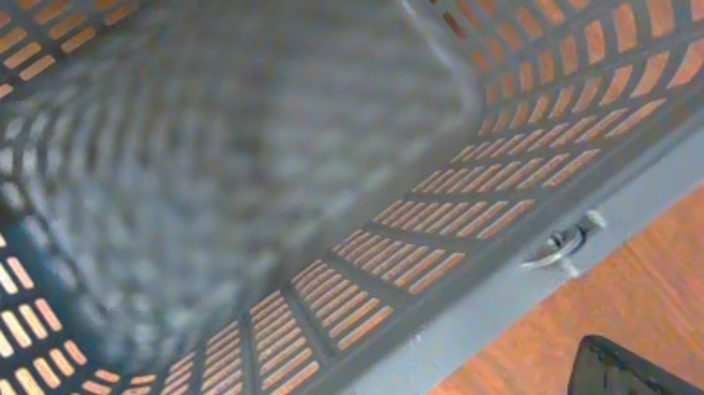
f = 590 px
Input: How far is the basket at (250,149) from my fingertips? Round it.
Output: 36 cm
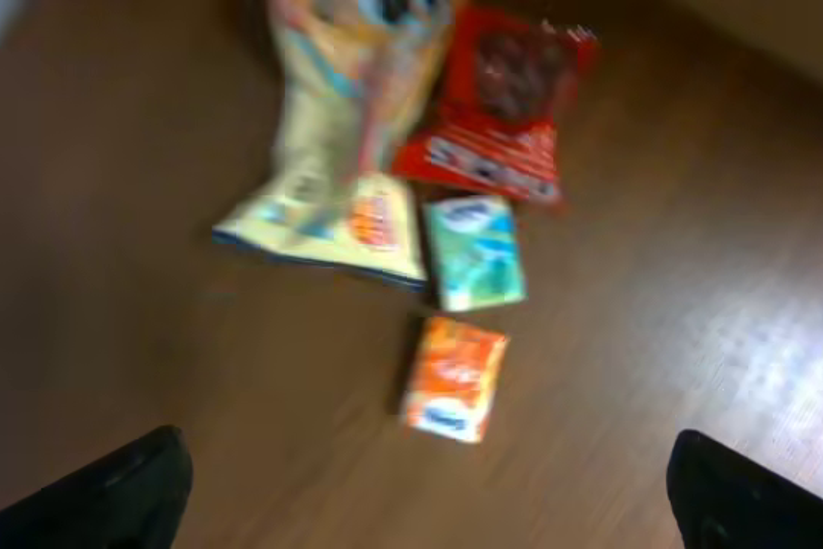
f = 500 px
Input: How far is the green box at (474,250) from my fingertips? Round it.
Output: 25 cm
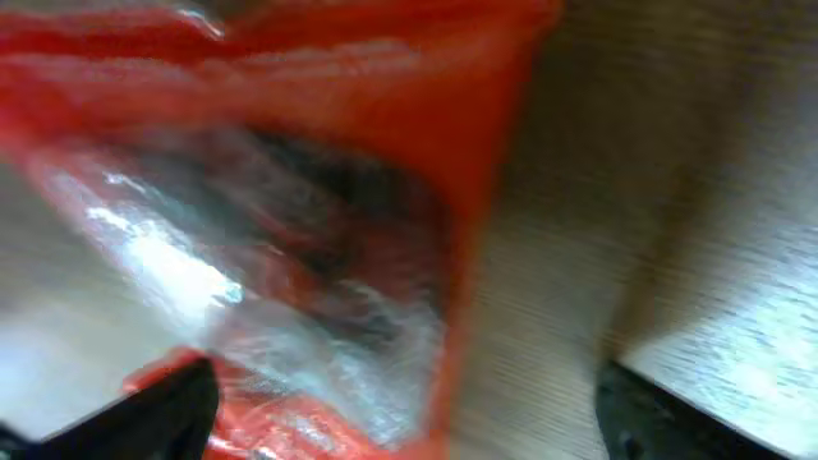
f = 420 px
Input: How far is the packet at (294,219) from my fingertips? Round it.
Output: 5 cm
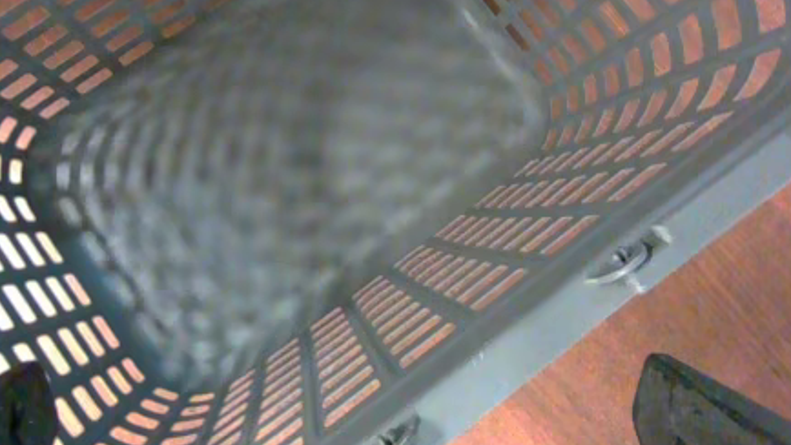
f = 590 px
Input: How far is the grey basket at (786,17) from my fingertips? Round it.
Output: 26 cm
